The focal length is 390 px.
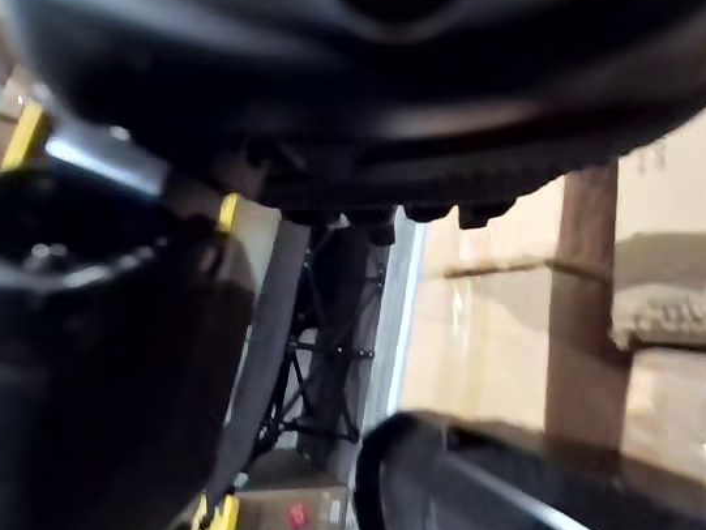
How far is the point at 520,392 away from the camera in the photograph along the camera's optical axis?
0.22 meters

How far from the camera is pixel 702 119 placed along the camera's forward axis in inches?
7.25

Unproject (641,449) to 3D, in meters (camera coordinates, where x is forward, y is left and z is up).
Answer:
(0.177, -0.136, -0.087)

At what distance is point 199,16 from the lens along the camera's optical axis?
0.04 metres

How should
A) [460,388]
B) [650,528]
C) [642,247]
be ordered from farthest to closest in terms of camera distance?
[460,388] → [642,247] → [650,528]

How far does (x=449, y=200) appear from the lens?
74mm

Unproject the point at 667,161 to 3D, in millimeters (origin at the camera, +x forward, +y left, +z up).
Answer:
(195, -156, 51)

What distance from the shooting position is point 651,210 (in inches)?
7.76

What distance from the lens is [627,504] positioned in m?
0.14

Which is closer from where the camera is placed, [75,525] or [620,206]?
[75,525]

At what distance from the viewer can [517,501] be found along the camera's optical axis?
0.540ft

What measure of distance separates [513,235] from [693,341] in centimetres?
11.2

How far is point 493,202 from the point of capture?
92 mm

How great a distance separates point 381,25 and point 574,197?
8.74 inches

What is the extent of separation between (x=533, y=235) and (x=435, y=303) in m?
0.10

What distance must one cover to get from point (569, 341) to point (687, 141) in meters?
0.11

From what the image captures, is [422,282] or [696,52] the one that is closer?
[696,52]

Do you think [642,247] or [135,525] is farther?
[642,247]

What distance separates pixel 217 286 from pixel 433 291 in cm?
26.9

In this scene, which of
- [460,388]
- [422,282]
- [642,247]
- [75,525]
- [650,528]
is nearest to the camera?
[75,525]

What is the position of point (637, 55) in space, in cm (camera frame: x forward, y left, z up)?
(4.6, -3.3, 2.4)

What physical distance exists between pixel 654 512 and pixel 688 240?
11.9cm

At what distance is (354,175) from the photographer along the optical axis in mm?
66
